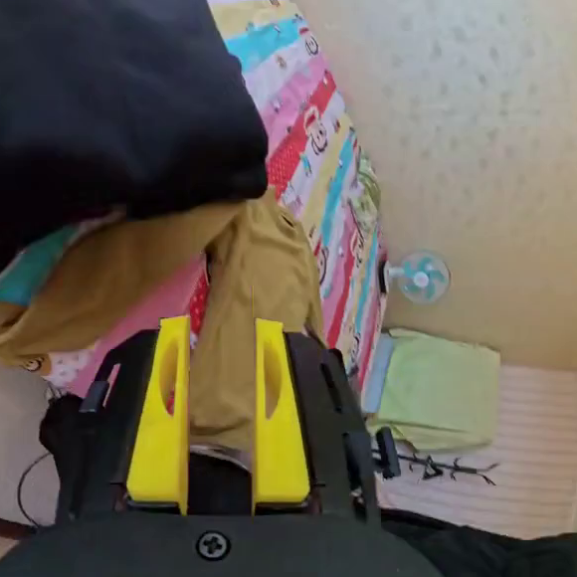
What's the depth to point x=356, y=161?
Approximately 1.47 m
Tell me which of point x=330, y=148 and point x=414, y=128 is more distant from the lens.
Point x=414, y=128
Between point x=442, y=275 and point x=334, y=252, what's closest to the camera?
Point x=334, y=252
What's the distance to point x=378, y=374 from the camera position?
Approximately 2.45 m
